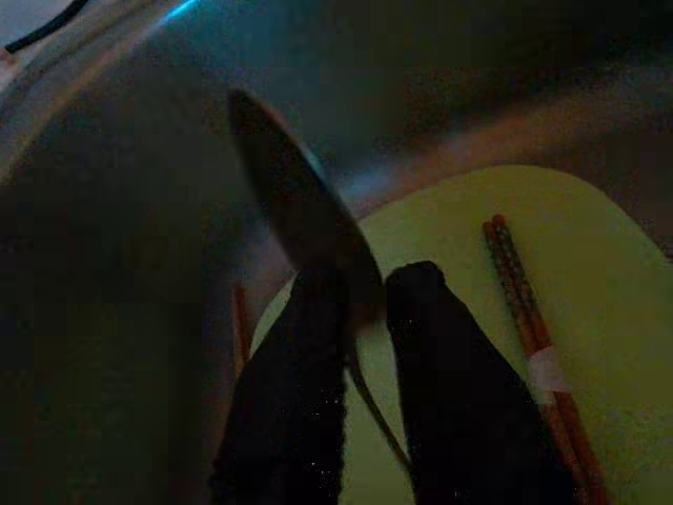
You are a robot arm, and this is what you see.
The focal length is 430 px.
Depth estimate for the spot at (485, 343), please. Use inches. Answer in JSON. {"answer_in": 2.8}
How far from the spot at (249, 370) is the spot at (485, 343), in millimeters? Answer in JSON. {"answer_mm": 40}
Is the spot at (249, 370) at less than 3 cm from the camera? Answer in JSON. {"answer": false}
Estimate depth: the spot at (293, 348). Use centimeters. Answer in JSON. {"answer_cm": 6.9}
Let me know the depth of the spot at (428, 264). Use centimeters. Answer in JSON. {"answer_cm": 9.9}
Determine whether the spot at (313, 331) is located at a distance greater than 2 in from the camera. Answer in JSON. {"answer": true}
